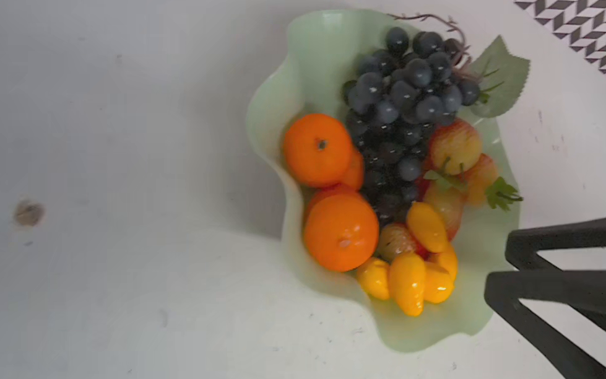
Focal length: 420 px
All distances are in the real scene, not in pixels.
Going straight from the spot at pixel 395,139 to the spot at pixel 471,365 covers 8 inches.
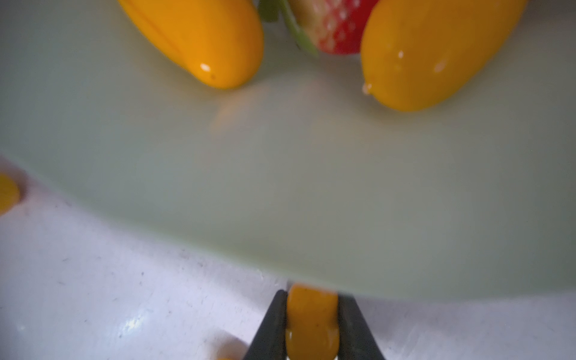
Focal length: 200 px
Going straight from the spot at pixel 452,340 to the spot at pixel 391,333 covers 1 inch.
